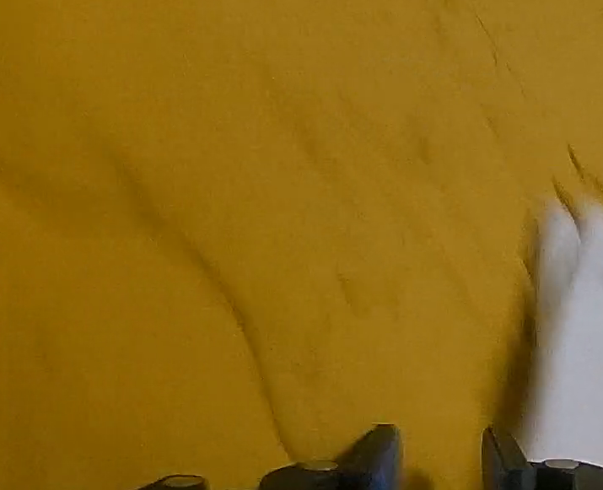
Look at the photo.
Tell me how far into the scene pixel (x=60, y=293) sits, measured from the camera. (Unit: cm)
~14.4 cm
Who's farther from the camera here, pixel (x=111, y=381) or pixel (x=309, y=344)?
pixel (x=309, y=344)
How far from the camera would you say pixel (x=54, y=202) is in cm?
~15.2 cm
